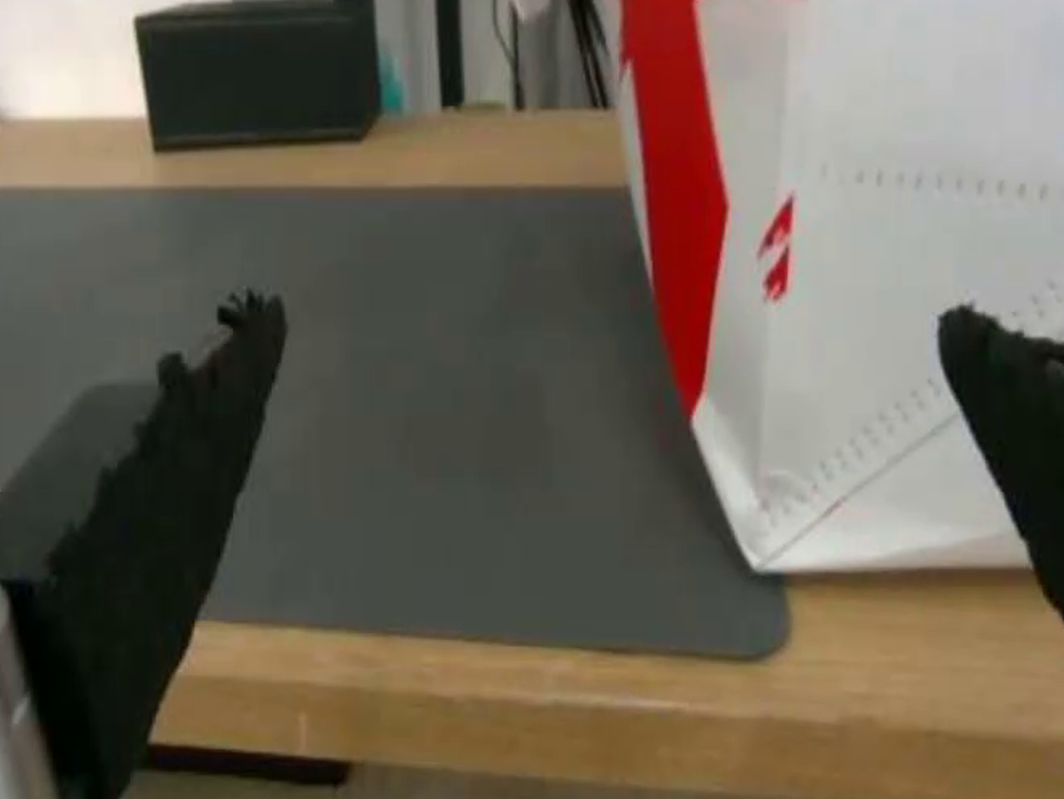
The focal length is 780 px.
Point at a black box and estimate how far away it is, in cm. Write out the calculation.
Position in the image: (261, 69)
Opposite edges: (143, 79), (377, 65)
Size in the image = √((377 − 143)² + (79 − 65)²) = 234 px
Physical size ≈ 22.1 cm
Depth = focal length × physical size / size in the image = 780 × 22.1 / 234 = 73.7 cm
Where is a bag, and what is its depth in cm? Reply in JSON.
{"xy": [968, 32], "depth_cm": 22.5}
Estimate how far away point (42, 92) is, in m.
0.94
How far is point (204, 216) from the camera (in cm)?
61.3
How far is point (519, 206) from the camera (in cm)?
61.9
